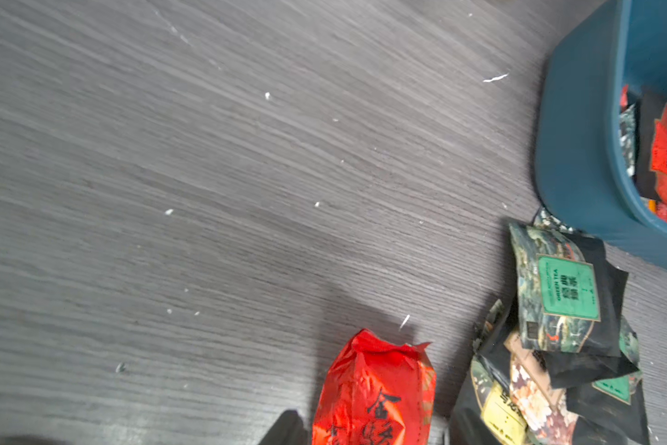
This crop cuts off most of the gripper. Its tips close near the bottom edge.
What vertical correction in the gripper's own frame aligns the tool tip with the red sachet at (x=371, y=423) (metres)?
down by 0.039 metres

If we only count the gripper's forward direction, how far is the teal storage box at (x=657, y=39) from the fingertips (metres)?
around 0.218 metres

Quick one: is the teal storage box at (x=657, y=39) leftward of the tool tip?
no

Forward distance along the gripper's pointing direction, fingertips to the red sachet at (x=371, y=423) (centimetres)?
around 3.1 centimetres

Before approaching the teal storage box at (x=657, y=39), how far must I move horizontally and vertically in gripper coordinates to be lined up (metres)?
right by 0.220 metres, up by 0.119 metres

